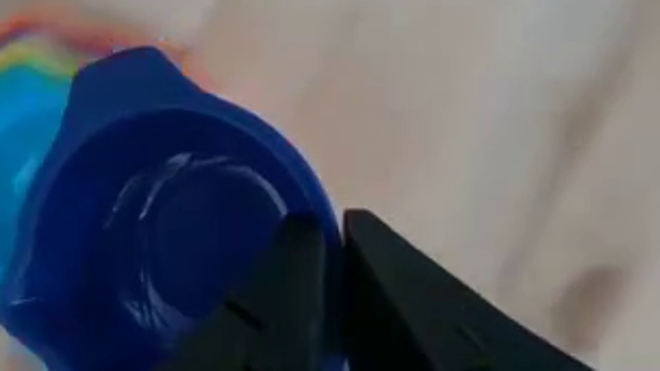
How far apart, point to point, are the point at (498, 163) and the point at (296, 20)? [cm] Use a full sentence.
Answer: In the real scene, the point at (498, 163) and the point at (296, 20) are separated by 8.3 cm, point to point.
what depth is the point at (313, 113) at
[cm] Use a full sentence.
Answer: In camera coordinates, the point at (313, 113) has a depth of 23.7 cm.
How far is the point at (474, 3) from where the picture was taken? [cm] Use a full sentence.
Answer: The image puts the point at (474, 3) at a depth of 23.3 cm.
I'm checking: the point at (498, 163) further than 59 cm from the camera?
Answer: nope
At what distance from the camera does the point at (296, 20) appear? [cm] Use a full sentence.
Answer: The point at (296, 20) lies at roughly 23.2 cm from the camera.
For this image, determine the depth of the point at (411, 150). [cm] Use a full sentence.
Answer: As far as I can tell, the point at (411, 150) is 24.1 cm from the camera.
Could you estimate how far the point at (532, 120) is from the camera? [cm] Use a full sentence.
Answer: Relative to the camera, the point at (532, 120) sits at a depth of 24.0 cm.
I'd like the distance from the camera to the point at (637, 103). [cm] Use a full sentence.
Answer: Looking through the camera, the point at (637, 103) is about 24.0 cm away.
